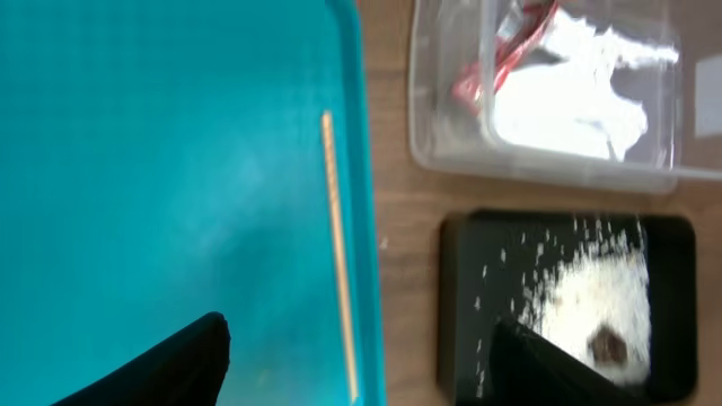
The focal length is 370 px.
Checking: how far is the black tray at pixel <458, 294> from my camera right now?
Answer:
Roughly 0.308 m from the viewpoint.
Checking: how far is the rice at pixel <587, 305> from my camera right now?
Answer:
Roughly 0.383 m from the viewpoint.
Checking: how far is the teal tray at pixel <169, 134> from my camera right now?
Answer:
Roughly 0.283 m from the viewpoint.
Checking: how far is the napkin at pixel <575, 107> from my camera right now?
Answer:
Roughly 0.368 m from the viewpoint.
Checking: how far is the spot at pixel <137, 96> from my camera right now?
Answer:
Roughly 0.278 m from the viewpoint.
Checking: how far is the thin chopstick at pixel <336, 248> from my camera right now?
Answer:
Roughly 0.313 m from the viewpoint.
